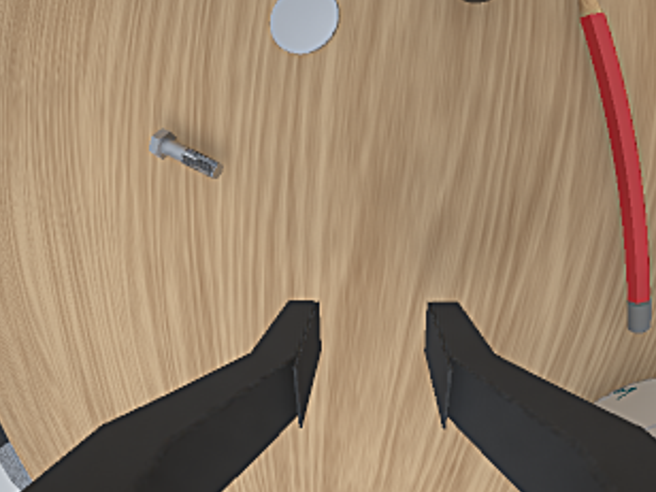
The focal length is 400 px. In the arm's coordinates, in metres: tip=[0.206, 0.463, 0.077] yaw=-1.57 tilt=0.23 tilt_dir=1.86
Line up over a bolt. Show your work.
Bolt: pixel (167, 145)
Spot straight below the gripper: (387, 297)
Gap right in the image ≈ -0.075 m
Gap up in the image ≈ 0.050 m
Image right, in the arm's axes = (cos(yaw), sin(yaw)) = (cos(-1.57), sin(-1.57)) = (0.001, -1.000)
Image up, in the arm's axes = (-sin(yaw), cos(yaw)) = (1.000, 0.001)
Move = gap right × image right + gap up × image up = -0.075 × (0.001, -1.000) + 0.050 × (1.000, 0.001) = (0.050, 0.075) m
Goal = tip + move = (0.206, 0.463) + (0.050, 0.075) = (0.256, 0.538) m
Distance to move = √(0.050² + 0.075²) = 0.090 m
Lined up to begin with (within 0.02 m)? 0.090 ≥ 0.02, so no
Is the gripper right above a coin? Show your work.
Coin: pixel (305, 20)
Spot straight below the gripper: (387, 297)
Gap right in the image ≈ -0.025 m
Gap up in the image ≈ 0.087 m
Image right, in the arm's axes = (cos(yaw), sin(yaw)) = (cos(-1.57), sin(-1.57)) = (0.001, -1.000)
Image up, in the arm's axes = (-sin(yaw), cos(yaw)) = (1.000, 0.001)
Move = gap right × image right + gap up × image up = -0.025 × (0.001, -1.000) + 0.087 × (1.000, 0.001) = (0.087, 0.025) m
Goal = tip + move = (0.206, 0.463) + (0.087, 0.025) = (0.293, 0.488) m
Distance to move = √(0.087² + 0.025²) = 0.091 m
Lined up (within 0.02 m)? 0.091 ≥ 0.02, so no
